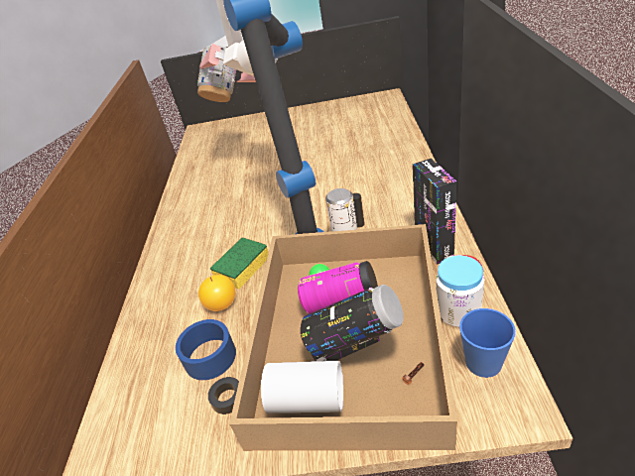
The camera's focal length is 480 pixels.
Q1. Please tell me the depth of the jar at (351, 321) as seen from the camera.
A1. 674 mm.

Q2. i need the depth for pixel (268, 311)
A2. 850 mm.

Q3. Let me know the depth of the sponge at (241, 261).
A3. 968 mm.

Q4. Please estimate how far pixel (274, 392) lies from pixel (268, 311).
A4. 199 mm.

